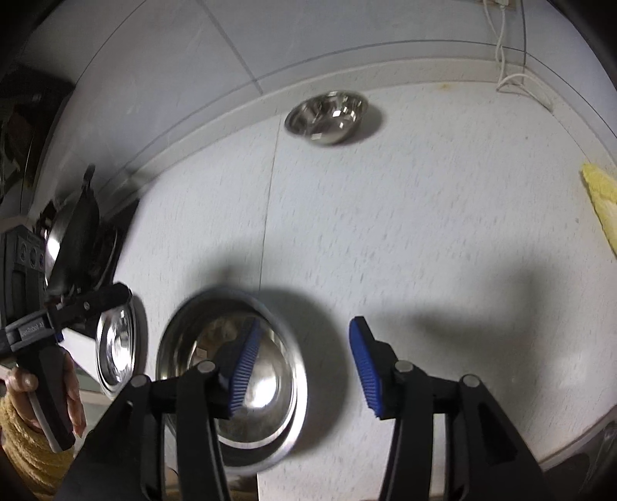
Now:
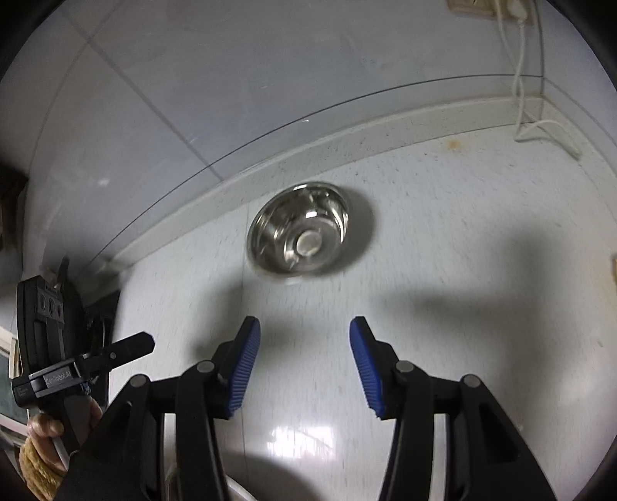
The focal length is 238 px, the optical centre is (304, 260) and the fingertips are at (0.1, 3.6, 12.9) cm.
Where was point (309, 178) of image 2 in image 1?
[338, 89]
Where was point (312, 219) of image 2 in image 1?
[336, 117]
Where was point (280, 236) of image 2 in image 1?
[312, 122]
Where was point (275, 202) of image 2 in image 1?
[312, 99]
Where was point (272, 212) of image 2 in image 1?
[310, 103]
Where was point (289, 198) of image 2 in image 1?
[322, 100]
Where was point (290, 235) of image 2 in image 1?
[318, 127]
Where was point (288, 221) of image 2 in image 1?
[320, 113]
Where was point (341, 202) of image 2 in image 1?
[360, 101]
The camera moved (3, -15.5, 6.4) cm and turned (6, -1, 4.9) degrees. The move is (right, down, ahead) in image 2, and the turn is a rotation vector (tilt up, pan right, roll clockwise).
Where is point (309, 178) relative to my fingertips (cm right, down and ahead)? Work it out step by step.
In image 1: (338, 89)
Lens distortion: too large to triangulate
Depth ≈ 34.4 cm
Right of the camera ≈ 0.7 cm
Down from the camera ≈ -12.4 cm
Offset = (right, down, depth) - fingertips = (0.7, -12.4, 34.4) - (0.1, 3.6, 12.9) = (0.6, -16.0, 21.5) cm
Between the fingers? no
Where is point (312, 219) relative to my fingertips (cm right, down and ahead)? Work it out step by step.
In image 1: (336, 117)
Lens distortion: too large to triangulate
Depth ≈ 28.4 cm
Right of the camera ≈ 0.9 cm
Down from the camera ≈ -5.1 cm
Offset = (right, down, depth) - fingertips = (0.9, -5.1, 28.4) - (0.1, 3.6, 12.9) = (0.8, -8.7, 15.5) cm
Between the fingers? no
